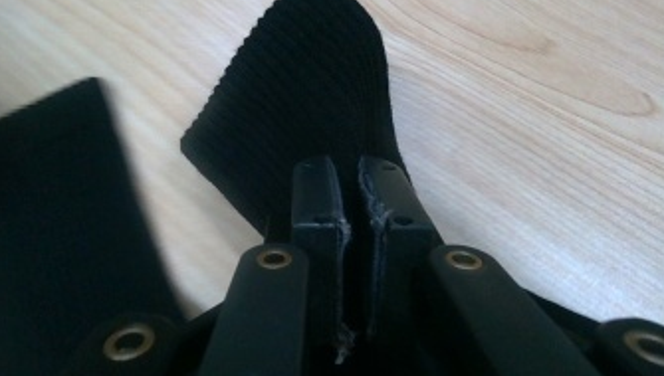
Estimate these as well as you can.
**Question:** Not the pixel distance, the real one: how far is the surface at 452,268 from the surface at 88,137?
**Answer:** Approximately 0.143 meters.

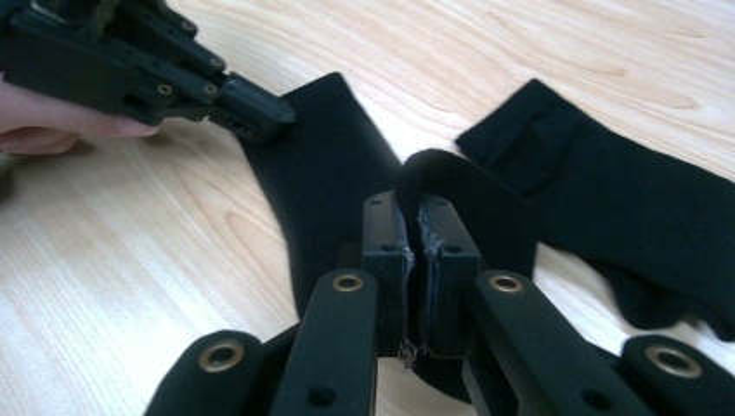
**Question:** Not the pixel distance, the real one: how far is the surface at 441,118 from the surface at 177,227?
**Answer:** Approximately 0.158 meters.

